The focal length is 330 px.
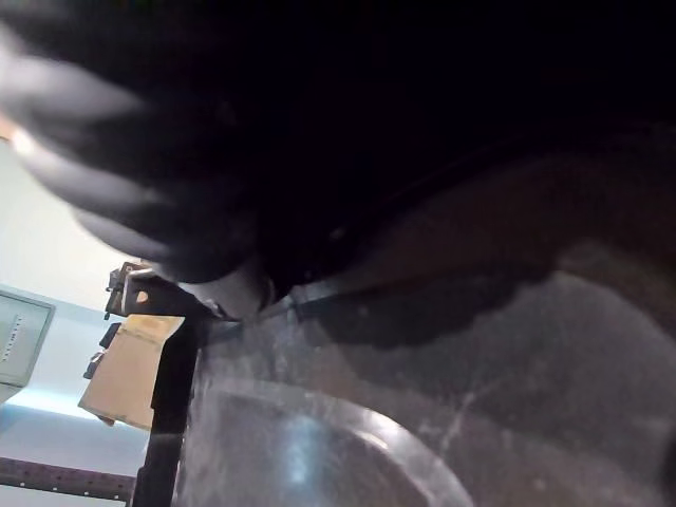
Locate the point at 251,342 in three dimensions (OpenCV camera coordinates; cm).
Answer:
(-3.2, 3.3, 15.1)

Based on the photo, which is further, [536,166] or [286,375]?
[286,375]

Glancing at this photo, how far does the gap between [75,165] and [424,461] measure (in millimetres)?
108

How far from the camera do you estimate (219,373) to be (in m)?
0.162

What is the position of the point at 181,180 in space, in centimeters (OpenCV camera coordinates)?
(-2.9, -1.9, 6.8)

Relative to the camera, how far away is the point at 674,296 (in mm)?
67

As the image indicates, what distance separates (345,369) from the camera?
0.116 m

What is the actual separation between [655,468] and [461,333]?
0.146ft

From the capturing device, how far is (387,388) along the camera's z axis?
0.104 metres

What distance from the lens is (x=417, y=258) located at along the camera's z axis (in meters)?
0.105

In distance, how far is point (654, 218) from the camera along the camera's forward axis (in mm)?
71

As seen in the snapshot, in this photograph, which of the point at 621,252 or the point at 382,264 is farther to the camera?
the point at 382,264

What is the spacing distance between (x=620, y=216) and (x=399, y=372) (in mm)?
68

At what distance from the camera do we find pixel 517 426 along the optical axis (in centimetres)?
7.9

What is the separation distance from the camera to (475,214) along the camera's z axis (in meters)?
0.095

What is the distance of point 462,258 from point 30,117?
0.101m

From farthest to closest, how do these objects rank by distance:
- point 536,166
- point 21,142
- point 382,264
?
point 382,264
point 536,166
point 21,142

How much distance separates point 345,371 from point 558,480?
6.2 cm

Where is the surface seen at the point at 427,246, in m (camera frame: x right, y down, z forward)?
(0.032, -0.008, 0.103)

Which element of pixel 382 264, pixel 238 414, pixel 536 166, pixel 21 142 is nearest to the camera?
pixel 21 142

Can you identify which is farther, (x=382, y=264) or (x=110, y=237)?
(x=382, y=264)

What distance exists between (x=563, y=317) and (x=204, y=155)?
0.088m

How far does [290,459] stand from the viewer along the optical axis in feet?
0.403
